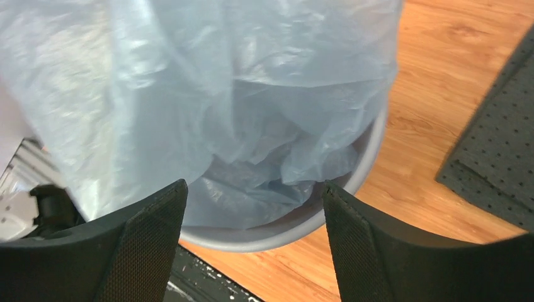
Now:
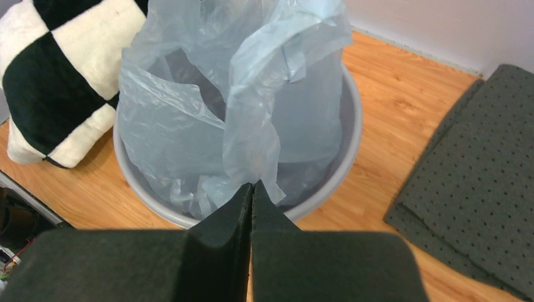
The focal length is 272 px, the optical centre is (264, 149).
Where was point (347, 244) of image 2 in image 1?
on the gripper
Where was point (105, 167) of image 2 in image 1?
hidden
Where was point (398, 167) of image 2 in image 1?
[454, 115]
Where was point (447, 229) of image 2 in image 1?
[519, 186]
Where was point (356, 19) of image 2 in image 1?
out of view
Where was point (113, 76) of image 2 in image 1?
hidden
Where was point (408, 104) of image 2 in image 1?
[469, 30]
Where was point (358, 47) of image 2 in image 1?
out of view
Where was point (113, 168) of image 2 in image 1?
hidden
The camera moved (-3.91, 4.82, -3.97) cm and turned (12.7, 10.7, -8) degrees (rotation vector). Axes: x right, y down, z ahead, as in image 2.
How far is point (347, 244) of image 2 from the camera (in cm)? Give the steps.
In image 1: it moves with the camera, so can't triangulate
Estimated depth ≈ 3.3 cm
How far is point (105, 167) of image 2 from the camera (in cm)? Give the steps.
In image 1: hidden, so can't triangulate
Estimated depth ≈ 54.3 cm
